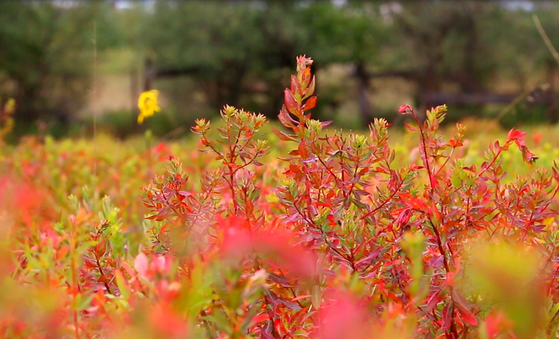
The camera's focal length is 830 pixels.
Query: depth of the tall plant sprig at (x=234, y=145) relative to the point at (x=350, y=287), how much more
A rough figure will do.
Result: 21 cm
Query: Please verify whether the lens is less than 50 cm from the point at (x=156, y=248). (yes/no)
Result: no
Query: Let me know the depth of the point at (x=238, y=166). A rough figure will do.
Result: 115 cm
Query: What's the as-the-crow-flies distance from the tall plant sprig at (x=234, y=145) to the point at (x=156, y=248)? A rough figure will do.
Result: 18 cm
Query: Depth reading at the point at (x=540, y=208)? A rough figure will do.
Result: 119 cm
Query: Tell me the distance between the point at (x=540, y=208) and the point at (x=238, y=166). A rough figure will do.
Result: 44 cm
